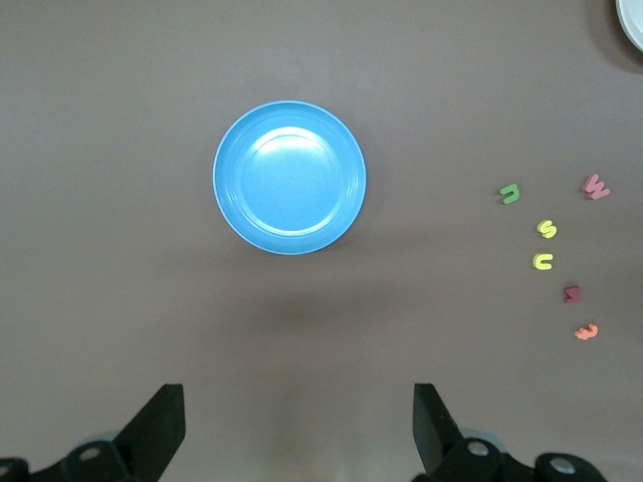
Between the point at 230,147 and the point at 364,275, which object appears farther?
the point at 364,275

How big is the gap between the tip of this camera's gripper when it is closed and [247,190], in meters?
0.392

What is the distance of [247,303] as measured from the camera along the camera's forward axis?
561 mm

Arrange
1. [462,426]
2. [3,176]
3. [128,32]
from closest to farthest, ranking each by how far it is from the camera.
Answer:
[128,32], [3,176], [462,426]

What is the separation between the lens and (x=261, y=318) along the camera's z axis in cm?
56.7

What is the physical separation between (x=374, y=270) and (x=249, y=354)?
223mm

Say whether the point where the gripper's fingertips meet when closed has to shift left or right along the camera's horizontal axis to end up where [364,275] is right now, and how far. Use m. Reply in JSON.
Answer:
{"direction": "right", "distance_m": 0.067}

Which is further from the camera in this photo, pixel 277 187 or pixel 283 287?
pixel 283 287

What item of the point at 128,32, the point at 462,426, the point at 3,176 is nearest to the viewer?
the point at 128,32

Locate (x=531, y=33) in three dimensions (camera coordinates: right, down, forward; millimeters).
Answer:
(266, -272, 495)

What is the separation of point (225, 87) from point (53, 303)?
39.1 centimetres

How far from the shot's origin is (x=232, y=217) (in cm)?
51.4

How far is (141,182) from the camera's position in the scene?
0.520m

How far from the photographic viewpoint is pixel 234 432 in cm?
60.8

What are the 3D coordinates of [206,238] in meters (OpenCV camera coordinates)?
(-0.164, -0.010, 0.539)

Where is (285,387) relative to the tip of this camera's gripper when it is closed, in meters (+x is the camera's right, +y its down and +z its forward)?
(-0.049, 0.154, 0.428)

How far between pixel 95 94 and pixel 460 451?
568 millimetres

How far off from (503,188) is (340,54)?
0.284 metres

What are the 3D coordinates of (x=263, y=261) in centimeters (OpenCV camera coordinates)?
(-8.6, 2.3, 54.9)

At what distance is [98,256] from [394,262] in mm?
414

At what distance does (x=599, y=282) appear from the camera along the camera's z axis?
57.3 centimetres

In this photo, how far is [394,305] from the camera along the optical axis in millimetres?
569

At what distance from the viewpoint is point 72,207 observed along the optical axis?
0.524 metres

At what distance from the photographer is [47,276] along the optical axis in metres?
0.543

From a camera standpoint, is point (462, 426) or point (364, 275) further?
point (462, 426)

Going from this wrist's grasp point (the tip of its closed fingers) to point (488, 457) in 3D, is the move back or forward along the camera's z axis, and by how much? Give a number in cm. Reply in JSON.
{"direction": "back", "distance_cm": 6.5}

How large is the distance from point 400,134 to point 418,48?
0.353 ft
